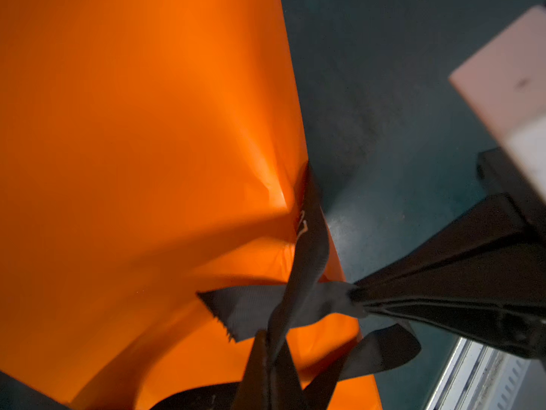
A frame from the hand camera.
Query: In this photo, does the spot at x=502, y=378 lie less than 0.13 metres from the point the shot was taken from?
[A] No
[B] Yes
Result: A
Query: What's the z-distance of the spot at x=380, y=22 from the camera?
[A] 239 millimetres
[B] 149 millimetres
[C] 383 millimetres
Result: A
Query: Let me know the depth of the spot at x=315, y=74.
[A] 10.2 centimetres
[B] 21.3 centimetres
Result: B
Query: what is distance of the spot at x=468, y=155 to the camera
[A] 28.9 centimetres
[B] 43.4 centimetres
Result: A
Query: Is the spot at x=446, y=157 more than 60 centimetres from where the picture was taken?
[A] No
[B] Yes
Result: A
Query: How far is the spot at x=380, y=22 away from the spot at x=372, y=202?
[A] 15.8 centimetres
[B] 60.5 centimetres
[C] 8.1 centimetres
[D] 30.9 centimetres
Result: A
